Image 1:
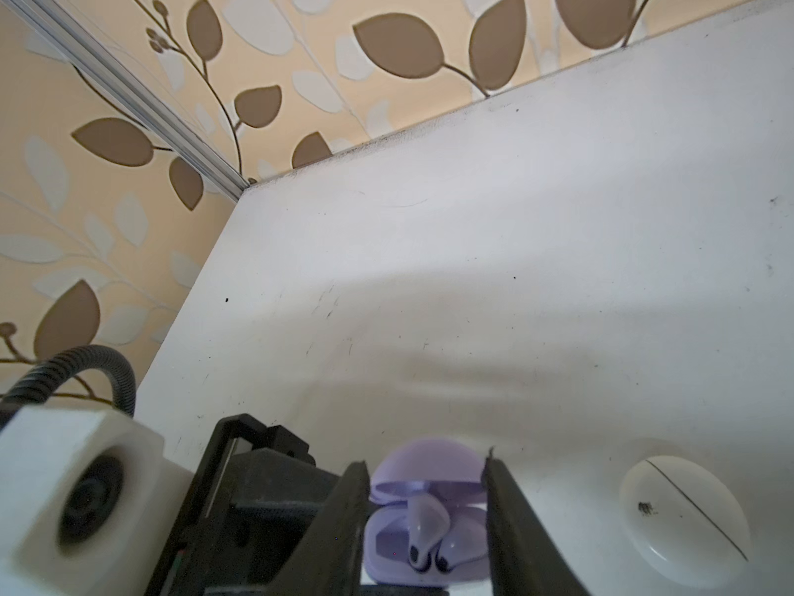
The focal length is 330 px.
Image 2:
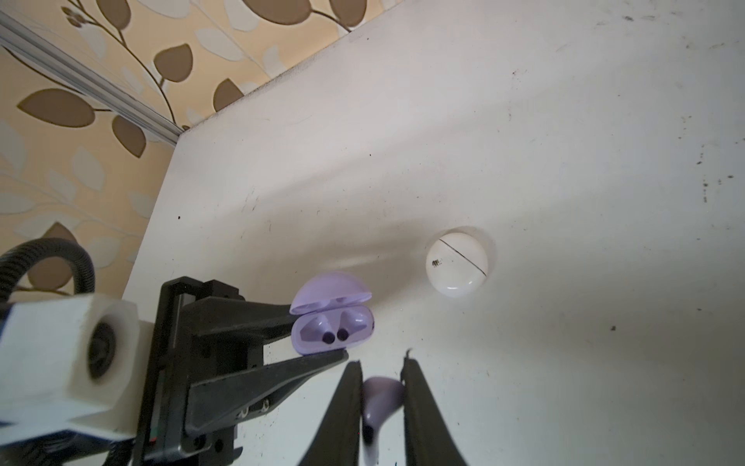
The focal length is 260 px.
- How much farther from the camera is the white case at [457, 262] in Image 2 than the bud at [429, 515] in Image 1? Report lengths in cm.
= 9.9
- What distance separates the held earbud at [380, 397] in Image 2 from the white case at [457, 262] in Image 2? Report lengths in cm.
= 14.1
